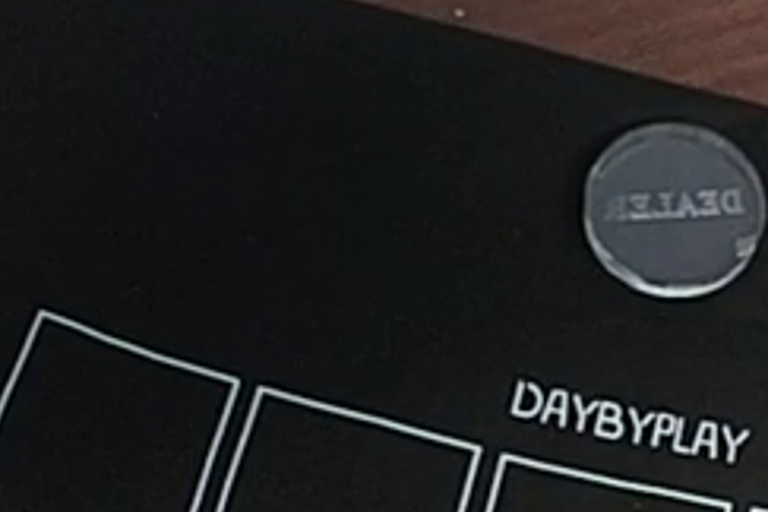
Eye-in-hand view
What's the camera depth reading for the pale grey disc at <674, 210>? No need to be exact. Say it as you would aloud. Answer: Three hundred forty-six millimetres
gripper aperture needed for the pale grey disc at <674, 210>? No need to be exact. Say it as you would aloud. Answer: Sixty millimetres
